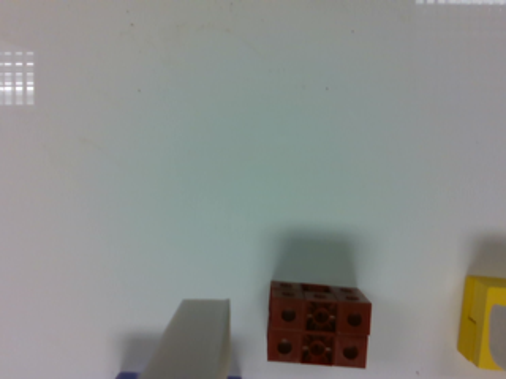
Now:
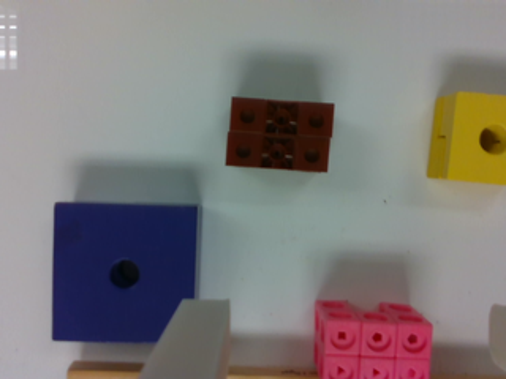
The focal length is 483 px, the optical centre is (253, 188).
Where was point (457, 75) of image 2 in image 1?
[486, 253]
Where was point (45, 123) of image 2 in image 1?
[92, 301]
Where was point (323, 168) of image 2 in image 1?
[361, 364]
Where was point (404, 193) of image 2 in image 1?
[435, 365]
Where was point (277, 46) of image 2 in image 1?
[312, 226]
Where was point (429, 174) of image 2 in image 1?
[459, 349]
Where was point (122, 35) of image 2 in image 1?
[166, 217]
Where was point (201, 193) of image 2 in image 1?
[240, 365]
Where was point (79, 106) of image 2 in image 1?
[125, 284]
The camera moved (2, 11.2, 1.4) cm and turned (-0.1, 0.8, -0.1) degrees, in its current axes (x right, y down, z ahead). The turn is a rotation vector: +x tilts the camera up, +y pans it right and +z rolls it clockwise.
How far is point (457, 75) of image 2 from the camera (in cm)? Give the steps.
In image 1: (486, 253)
Lens distortion: small
With the camera's turn undone = (486, 253) rotated by (0.1, -0.8, 0.1) degrees = (478, 252)
Parallax in y = 252 − 75 = 177 px
Pixels from centre = 252 − 188 = 64 px
Depth = (focal length × move down − pixels from centre × move ahead) ÷ parallax = (483 × 11.2 − 64 × 1.4) ÷ 177 = (5409.6 − 89.6) ÷ 177 = 5320 ÷ 177 = 30.1 cm
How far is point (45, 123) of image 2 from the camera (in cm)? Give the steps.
In image 1: (92, 301)
Lens distortion: small
With the camera's turn undone = (92, 301) rotated by (0.1, -0.8, 0.1) degrees = (84, 300)
Parallax in y = 300 − 123 = 177 px
Pixels from centre = 300 − 188 = 112 px
Depth = (focal length × move down − pixels from centre × move ahead) ÷ parallax = (483 × 11.2 − 112 × 1.4) ÷ 177 = (5409.6 − 156.8) ÷ 177 = 5252.8 ÷ 177 = 29.7 cm
